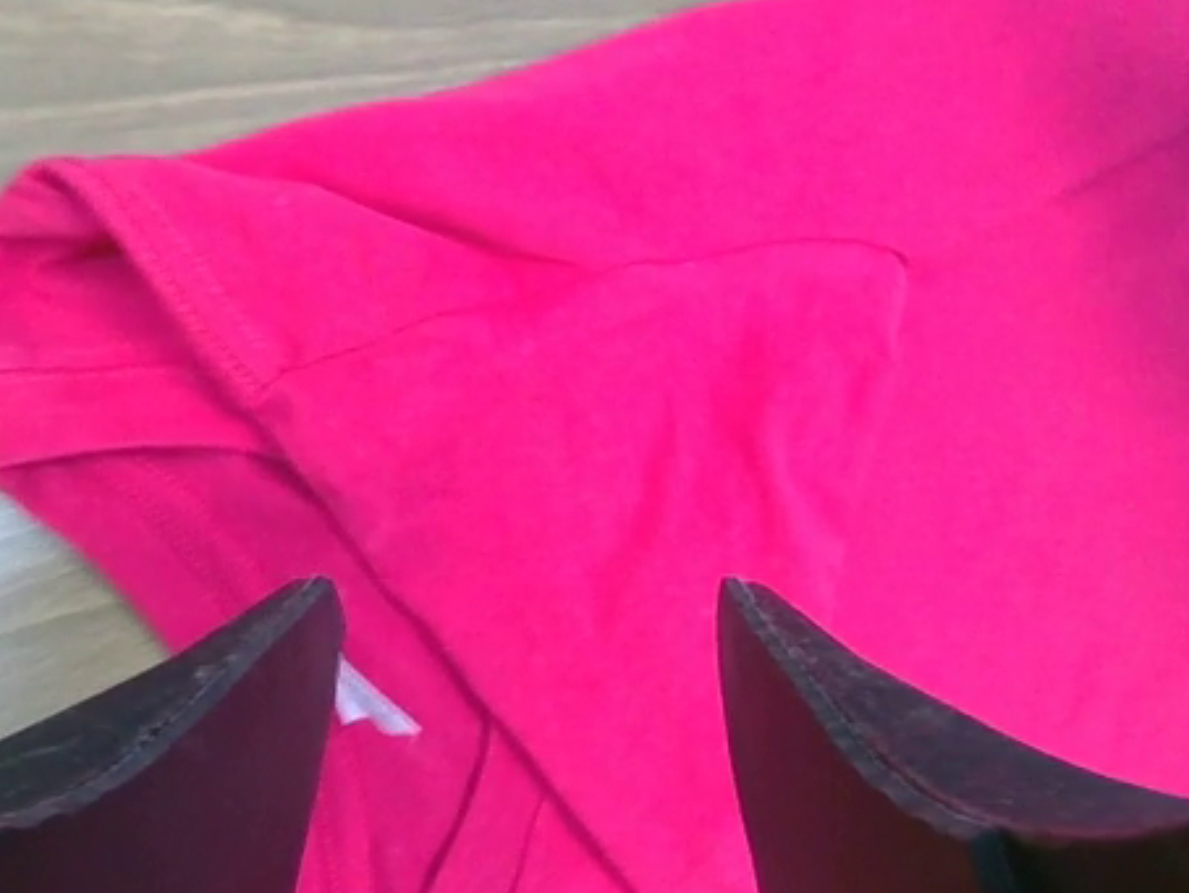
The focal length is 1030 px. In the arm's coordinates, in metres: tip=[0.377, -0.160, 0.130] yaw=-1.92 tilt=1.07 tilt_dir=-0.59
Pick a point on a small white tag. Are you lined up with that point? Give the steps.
Small white tag: pixel (360, 703)
Where the gripper would land, going straight down: (361, 610)
Gap right in the image ≈ 0.000 m
Gap up in the image ≈ -0.021 m
Image right, in the arm's axes = (cos(yaw), sin(yaw)) = (cos(-1.92), sin(-1.92)) = (-0.342, -0.940)
Image up, in the arm's axes = (-sin(yaw), cos(yaw)) = (0.940, -0.342)
Move = gap right × image right + gap up × image up = 0.000 × (-0.342, -0.940) + (-0.021) × (0.940, -0.342) = (-0.020, 0.007) m
New position = tip + move = (0.377, -0.160) + (-0.020, 0.007) = (0.357, -0.153) m
Distance to move = √((-0.020)² + 0.007²) = 0.021 m
Lined up (within 0.02 m)? 0.021 ≥ 0.02, so no
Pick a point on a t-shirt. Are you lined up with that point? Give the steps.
T-shirt: pixel (941, 297)
Where the gripper would land, going straight down: (361, 610)
Gap right in the image ≈ 0.191 m
Gap up in the image ≈ 0.104 m
Image right, in the arm's axes = (cos(yaw), sin(yaw)) = (cos(-1.92), sin(-1.92)) = (-0.342, -0.940)
Image up, in the arm's axes = (-sin(yaw), cos(yaw)) = (0.940, -0.342)
Move = gap right × image right + gap up × image up = 0.191 × (-0.342, -0.940) + 0.104 × (0.940, -0.342) = (0.032, -0.215) m
New position = tip + move = (0.377, -0.160) + (0.032, -0.215) = (0.409, -0.375) m
Distance to move = √(0.032² + (-0.215)²) = 0.217 m
Lined up (within 0.02 m)? 0.217 ≥ 0.02, so no
